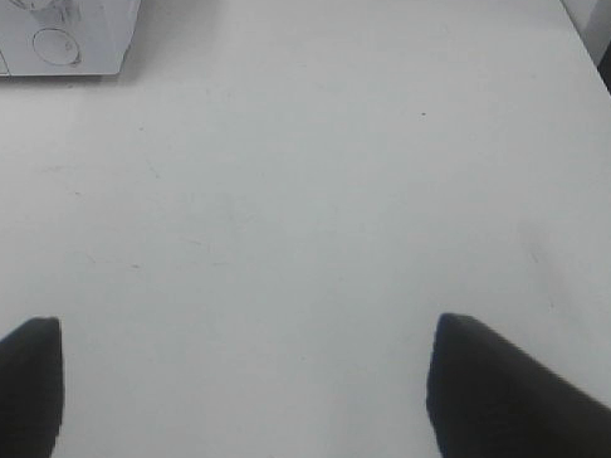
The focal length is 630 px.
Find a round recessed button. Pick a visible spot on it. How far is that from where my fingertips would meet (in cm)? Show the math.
Where the fingertips would meet: pixel (247, 361), depth ~ 12.0 cm
Round recessed button: pixel (54, 45), depth ~ 50.1 cm
Forward = object depth - fingertip depth = 50.1 - 12.0 = 38.1 cm
Right of the fingertips ~ -15.2 cm
Down from the fingertips ~ -15.2 cm
Straight-line distance = sqrt(forward**2 + right**2 + down**2) = sqrt(38.1**2 + (-15.2)**2 + (-15.2)**2) = 43.7 cm
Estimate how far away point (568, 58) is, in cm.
54.2
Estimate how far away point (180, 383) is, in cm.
37.0
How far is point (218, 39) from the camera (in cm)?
57.6
